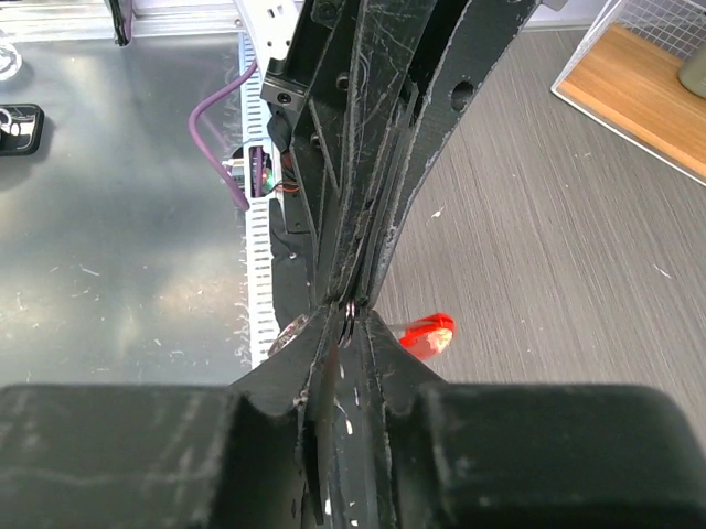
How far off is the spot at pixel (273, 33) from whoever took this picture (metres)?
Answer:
About 0.406 m.
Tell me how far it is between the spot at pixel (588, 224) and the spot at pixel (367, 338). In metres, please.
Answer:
Somewhere around 0.545 m.
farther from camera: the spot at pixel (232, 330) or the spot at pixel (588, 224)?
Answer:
The spot at pixel (588, 224), I'd say.
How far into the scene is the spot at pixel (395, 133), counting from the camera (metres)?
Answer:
Somewhere near 0.136 m.
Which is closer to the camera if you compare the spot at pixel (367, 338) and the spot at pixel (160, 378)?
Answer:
Should be the spot at pixel (367, 338).
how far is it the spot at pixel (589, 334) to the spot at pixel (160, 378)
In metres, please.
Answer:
Around 0.484 m.
